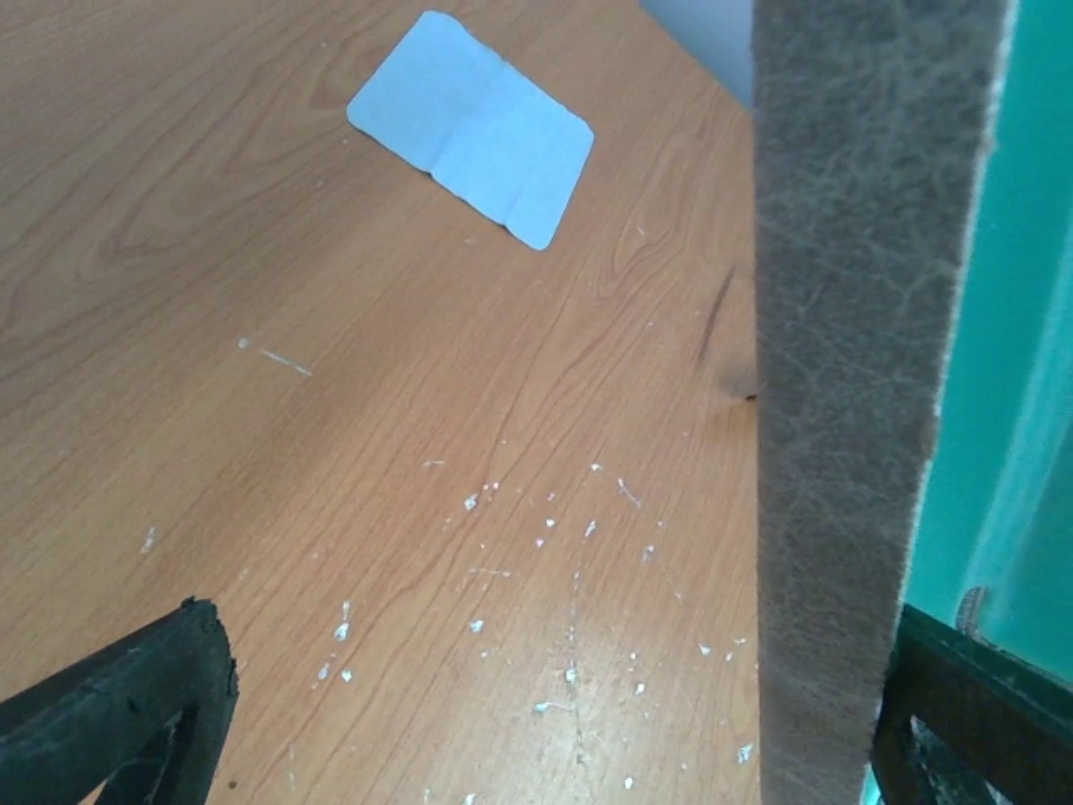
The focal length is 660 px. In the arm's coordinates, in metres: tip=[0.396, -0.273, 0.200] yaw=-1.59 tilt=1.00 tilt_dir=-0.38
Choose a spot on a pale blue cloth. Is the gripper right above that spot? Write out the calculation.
Pale blue cloth: at (445, 104)
Going straight down, the gripper lands at: (295, 701)
Error right in the picture ~ 0.033 m
Error up in the picture ~ 0.337 m
Picture right, in the arm's axes = (cos(yaw), sin(yaw)) = (cos(-1.59), sin(-1.59)) = (-0.019, -1.000)
Picture up, in the arm's axes = (-sin(yaw), cos(yaw)) = (1.000, -0.019)
Move = error right * picture right + error up * picture up = 0.033 * (-0.019, -1.000) + 0.337 * (1.000, -0.019) = (0.336, -0.039) m
Target = tip + move = (0.396, -0.273) + (0.336, -0.039) = (0.732, -0.312) m
Length of the move = sqrt(0.336**2 + (-0.039)**2) = 0.338 m
Lined up (within 0.02 m)? 0.338 >= 0.02, so no
